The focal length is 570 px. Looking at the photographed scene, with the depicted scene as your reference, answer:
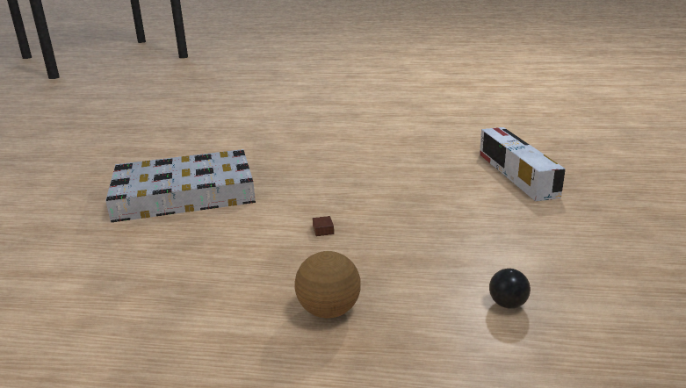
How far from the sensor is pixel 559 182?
30.92 inches

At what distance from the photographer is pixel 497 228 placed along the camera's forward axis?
725mm

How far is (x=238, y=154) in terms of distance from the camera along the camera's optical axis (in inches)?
35.33

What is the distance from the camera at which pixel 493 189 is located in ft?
2.731

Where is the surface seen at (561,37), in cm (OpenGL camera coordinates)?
(72.3, 51.9, -188.7)

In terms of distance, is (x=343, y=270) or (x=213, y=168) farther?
(x=213, y=168)

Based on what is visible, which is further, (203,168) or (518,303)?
(203,168)

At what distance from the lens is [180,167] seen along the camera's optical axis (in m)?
0.858

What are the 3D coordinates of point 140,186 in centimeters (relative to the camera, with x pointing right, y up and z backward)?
(-28.4, 1.0, -79.7)

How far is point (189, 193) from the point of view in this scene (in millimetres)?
785

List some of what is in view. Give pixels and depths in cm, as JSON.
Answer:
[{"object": "block", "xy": [322, 226], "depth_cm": 71.9}, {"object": "box", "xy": [523, 164], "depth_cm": 81.3}, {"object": "book", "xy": [179, 185], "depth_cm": 79.6}, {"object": "ball", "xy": [328, 284], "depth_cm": 53.3}]

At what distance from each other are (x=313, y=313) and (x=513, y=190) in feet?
1.330

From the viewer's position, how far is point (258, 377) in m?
0.497

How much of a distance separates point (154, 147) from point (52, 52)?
738mm

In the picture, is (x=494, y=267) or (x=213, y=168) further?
(x=213, y=168)

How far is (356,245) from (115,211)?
0.332m

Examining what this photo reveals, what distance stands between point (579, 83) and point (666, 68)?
298mm

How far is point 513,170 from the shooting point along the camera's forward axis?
0.843 metres
